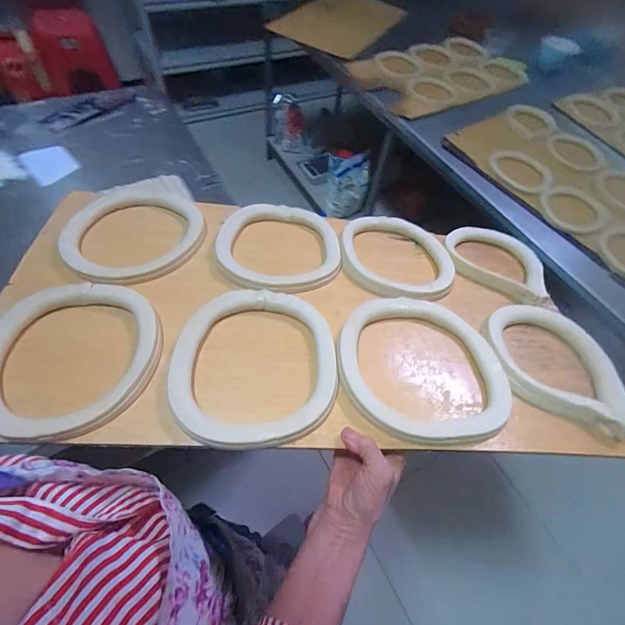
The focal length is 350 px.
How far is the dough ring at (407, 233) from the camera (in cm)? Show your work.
Opposite edges: (341, 260), (452, 260)
Actual span ≈ 17.4 cm
Span in pixels = 452 − 341 = 111 px
Depth = focal length × actual span ÷ span in pixels = 350 × 17.4 ÷ 111 = 54.9 cm
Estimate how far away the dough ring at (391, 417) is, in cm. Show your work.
Opposite edges: (339, 375), (506, 375)
Actual span ≈ 20.1 cm
Span in pixels = 506 − 339 = 167 px
Depth = focal length × actual span ÷ span in pixels = 350 × 20.1 ÷ 167 = 42.1 cm
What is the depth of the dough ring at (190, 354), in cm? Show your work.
Opposite edges: (167, 369), (337, 369)
Actual span ≈ 19.8 cm
Span in pixels = 337 − 167 = 170 px
Depth = focal length × actual span ÷ span in pixels = 350 × 19.8 ÷ 170 = 40.8 cm
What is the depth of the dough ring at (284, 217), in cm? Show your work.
Opposite edges: (213, 249), (340, 249)
Actual span ≈ 19.4 cm
Span in pixels = 340 − 213 = 127 px
Depth = focal length × actual span ÷ span in pixels = 350 × 19.4 ÷ 127 = 53.5 cm
